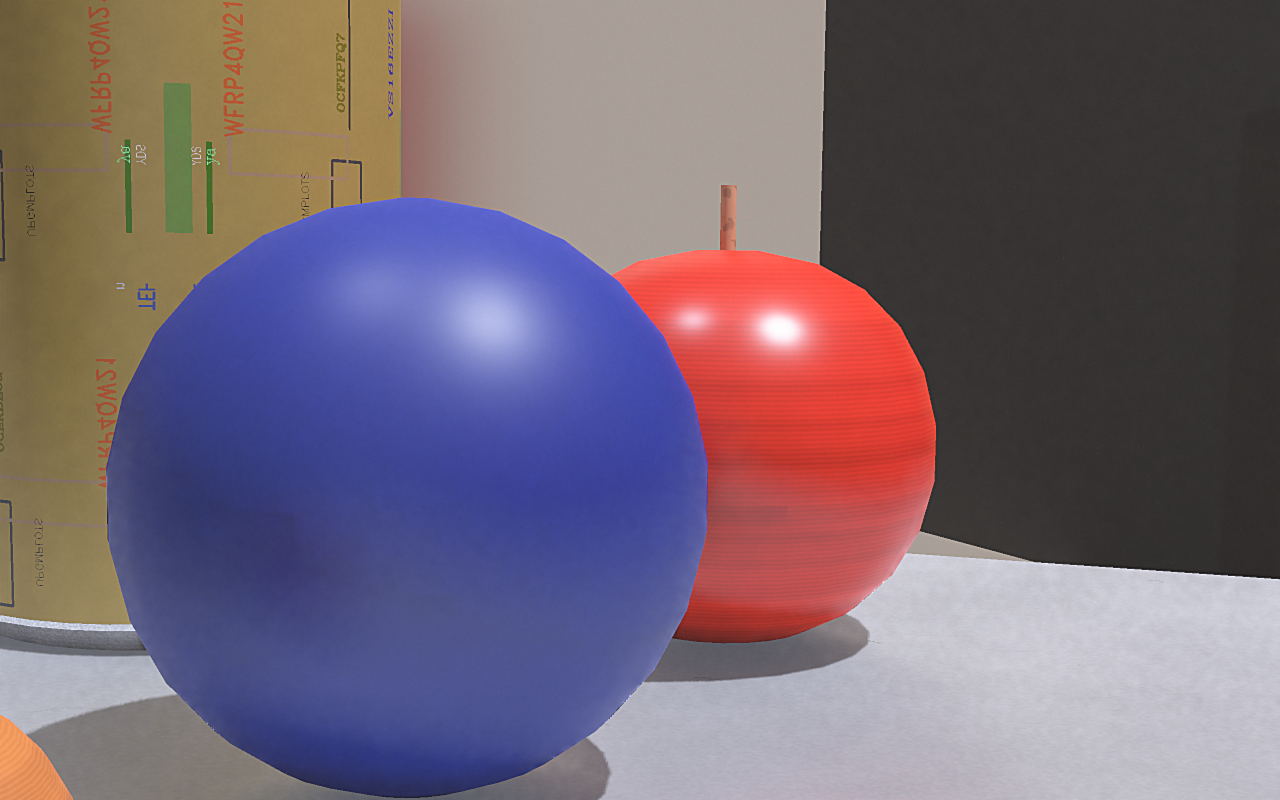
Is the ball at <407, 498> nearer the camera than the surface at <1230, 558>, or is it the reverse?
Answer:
ball at <407, 498>
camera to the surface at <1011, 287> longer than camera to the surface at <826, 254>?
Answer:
nope
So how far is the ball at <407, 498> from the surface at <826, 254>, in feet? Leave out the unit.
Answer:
18.1
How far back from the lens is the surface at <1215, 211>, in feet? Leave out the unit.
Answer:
13.2
